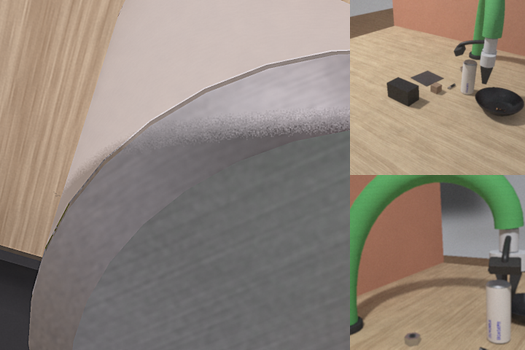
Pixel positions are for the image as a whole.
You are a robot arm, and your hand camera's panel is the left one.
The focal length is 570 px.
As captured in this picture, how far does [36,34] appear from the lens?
0.165 m

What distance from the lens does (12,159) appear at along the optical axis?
7.11 inches

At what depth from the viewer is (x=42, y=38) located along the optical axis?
0.165 metres

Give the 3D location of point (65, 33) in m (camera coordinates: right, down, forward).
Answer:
(-0.032, -0.042, 0.165)

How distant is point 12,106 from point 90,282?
142mm

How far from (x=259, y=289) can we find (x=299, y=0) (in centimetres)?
3.5

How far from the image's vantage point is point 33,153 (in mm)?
180

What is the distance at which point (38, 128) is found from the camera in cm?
17.7

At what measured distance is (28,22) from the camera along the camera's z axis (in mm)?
163

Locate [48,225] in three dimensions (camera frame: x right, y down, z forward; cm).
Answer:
(-4.3, 1.7, 19.1)

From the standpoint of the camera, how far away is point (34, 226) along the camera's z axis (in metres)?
0.191

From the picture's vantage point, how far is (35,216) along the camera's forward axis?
190 millimetres

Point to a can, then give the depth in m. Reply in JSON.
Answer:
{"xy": [262, 187], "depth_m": 0.039}
